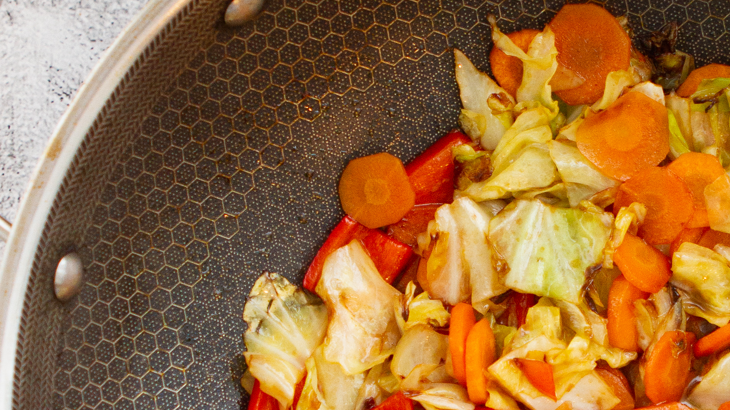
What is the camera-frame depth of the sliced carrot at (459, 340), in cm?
80.6
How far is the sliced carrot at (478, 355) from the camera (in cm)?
80.3
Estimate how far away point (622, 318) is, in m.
0.81
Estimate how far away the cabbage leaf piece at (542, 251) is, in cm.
80.7
